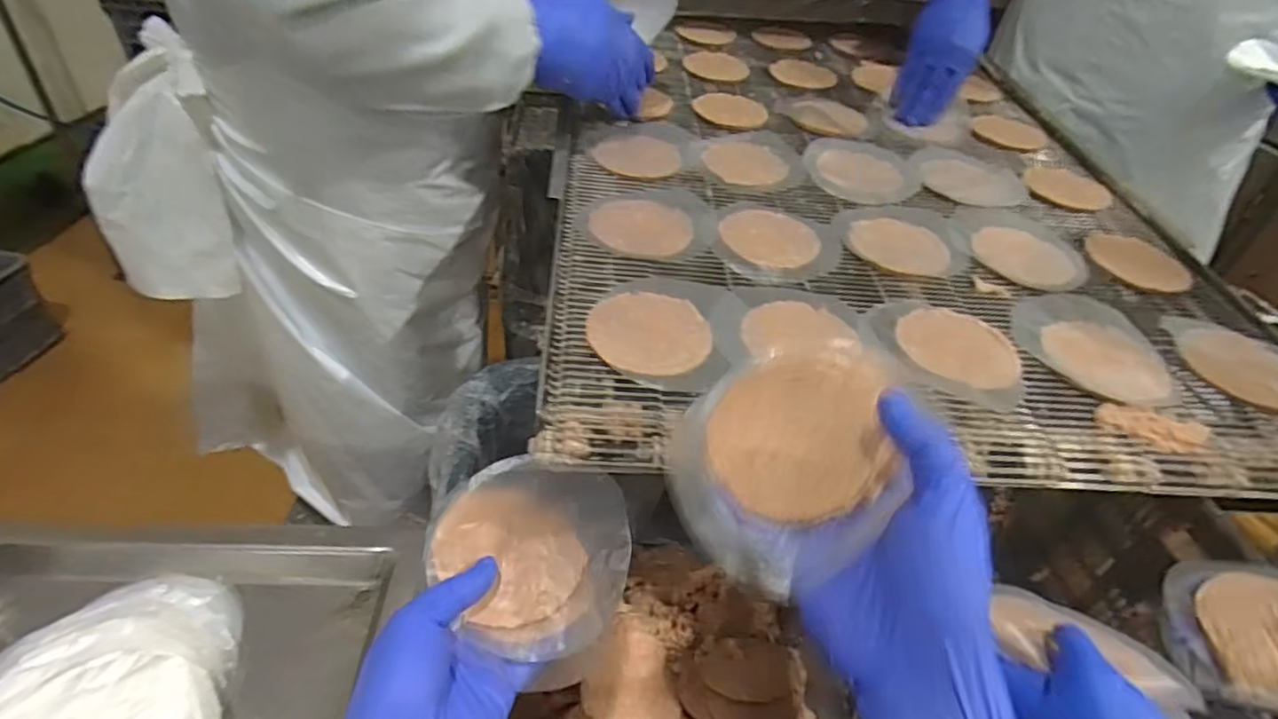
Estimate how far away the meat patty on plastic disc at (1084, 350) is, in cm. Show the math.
Edge pixels: (1023, 298), (1176, 402)
Actual size: about 14.3 cm
Size in pixels = sqrt((1176 - 1023)^2 + (402 - 298)^2) = 185 px
Focal length: about 640 px
Depth = focal length * actual size / size in pixels = 640 * 14.3 / 185 = 49.5 cm
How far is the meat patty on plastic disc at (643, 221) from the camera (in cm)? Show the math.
Edge pixels: (575, 225), (711, 225)
Actual size: about 11.9 cm
Size in pixels = 711 - 575 = 136 px
Depth = focal length * actual size / size in pixels = 640 * 11.9 / 136 = 56.0 cm
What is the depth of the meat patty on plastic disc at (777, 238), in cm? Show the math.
Edge pixels: (715, 227), (839, 262)
Actual size: about 11.4 cm
Size in pixels = sqrt((839 - 715)^2 + (262 - 227)^2) = 129 px
Depth = focal length * actual size / size in pixels = 640 * 11.4 / 129 = 56.6 cm
